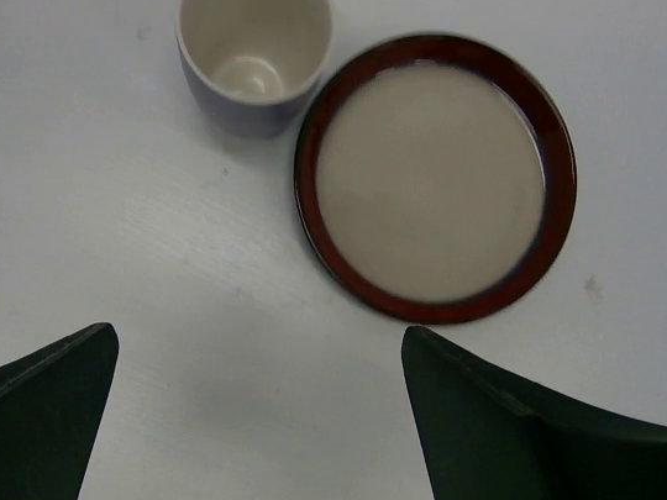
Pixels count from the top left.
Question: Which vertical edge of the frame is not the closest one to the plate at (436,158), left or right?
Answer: Left.

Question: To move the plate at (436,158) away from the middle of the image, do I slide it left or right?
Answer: Right.

